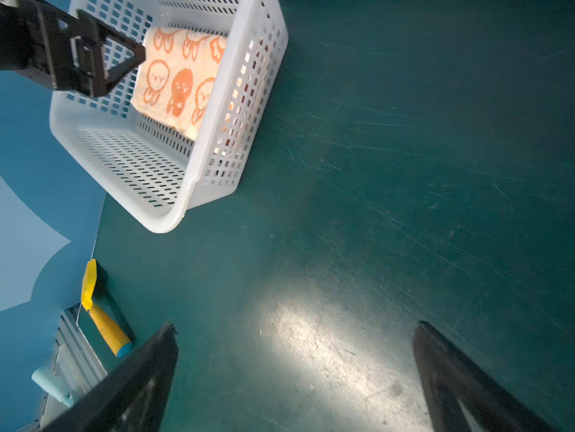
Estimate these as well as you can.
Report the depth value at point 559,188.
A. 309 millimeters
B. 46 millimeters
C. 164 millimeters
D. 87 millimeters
C

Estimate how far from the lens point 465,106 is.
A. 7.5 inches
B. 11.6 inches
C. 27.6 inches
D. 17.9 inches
A

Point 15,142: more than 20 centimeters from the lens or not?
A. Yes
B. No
A

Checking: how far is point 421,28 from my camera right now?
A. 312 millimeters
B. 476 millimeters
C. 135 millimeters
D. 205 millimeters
D

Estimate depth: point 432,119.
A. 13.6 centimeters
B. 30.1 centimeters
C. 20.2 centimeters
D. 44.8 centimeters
C

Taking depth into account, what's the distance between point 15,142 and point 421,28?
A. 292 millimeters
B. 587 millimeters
B

